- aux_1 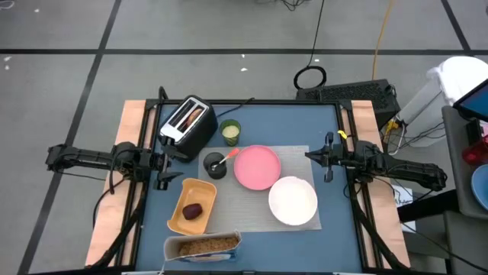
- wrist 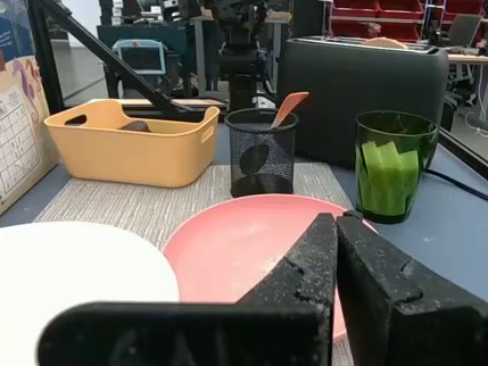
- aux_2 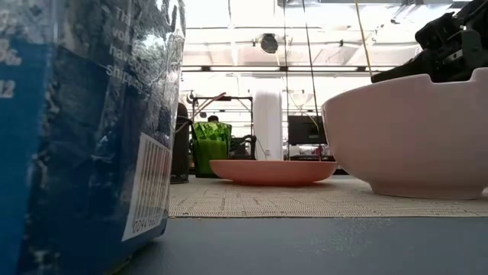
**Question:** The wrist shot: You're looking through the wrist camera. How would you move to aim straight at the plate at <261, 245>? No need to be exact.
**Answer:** 46 mm to the left and 159 mm down, roughly.

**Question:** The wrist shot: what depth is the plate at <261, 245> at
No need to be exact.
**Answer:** About 380 mm from the camera.

